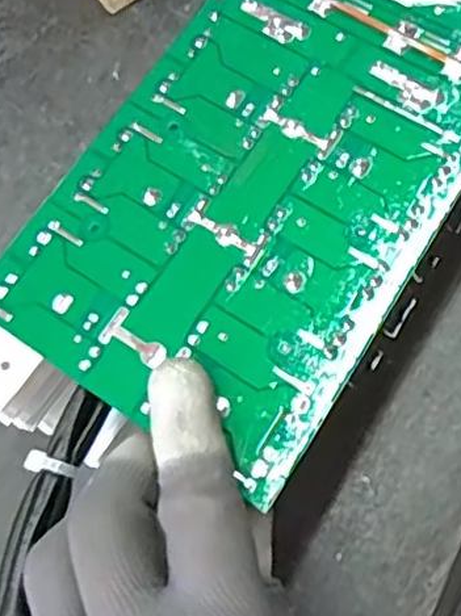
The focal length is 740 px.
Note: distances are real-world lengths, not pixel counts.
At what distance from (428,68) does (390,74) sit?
1.4 centimetres

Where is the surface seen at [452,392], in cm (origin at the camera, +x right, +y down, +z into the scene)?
(9.4, 3.5, 31.5)

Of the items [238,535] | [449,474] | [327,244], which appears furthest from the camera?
[449,474]

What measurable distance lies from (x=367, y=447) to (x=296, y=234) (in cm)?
11.0

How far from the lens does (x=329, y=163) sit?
0.847 feet

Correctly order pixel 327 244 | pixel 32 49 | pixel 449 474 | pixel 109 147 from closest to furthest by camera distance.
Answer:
1. pixel 327 244
2. pixel 109 147
3. pixel 449 474
4. pixel 32 49

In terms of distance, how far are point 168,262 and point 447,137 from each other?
10.7 centimetres

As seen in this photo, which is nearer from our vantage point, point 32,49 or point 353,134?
point 353,134

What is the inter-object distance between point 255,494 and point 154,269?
81 millimetres

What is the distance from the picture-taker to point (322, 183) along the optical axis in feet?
0.843

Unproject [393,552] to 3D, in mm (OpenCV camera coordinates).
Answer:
(65, 95, 304)

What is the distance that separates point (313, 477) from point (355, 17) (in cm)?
18.6

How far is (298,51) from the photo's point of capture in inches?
10.77

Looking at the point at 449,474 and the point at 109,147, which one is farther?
the point at 449,474

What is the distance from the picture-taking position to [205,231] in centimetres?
26.0

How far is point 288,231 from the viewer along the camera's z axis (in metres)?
0.254

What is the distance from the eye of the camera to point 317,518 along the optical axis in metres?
0.315

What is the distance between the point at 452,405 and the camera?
0.313 m

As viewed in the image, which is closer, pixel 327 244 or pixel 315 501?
pixel 327 244

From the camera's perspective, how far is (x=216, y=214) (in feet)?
0.856

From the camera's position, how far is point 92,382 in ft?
0.834

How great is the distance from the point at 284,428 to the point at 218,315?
0.140 feet

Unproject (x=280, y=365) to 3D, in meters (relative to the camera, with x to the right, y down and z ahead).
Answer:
(0.017, 0.018, 0.244)
